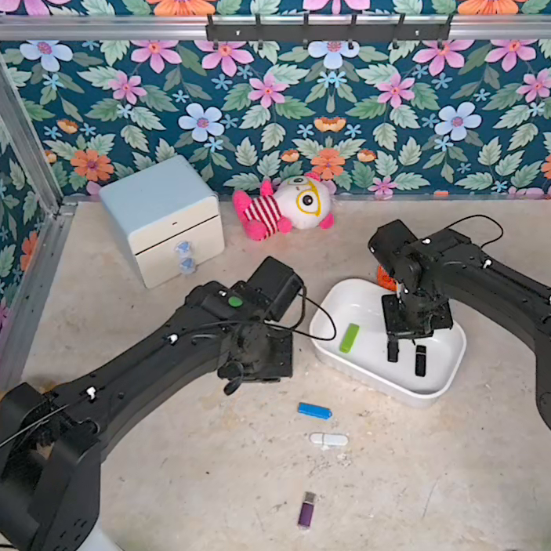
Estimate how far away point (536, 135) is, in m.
1.154
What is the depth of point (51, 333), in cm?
102.6
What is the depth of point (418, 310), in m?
0.821
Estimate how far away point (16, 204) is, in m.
1.147
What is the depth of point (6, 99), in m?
1.052
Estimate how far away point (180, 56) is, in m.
1.017
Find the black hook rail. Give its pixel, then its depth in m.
(306, 32), 0.941 m
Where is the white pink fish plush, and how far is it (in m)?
(288, 204), 1.119 m
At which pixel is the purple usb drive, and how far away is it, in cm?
(305, 516), 82.8 cm
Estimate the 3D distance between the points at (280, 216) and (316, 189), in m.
0.093
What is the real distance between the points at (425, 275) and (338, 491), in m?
0.365
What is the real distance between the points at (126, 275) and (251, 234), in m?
0.253
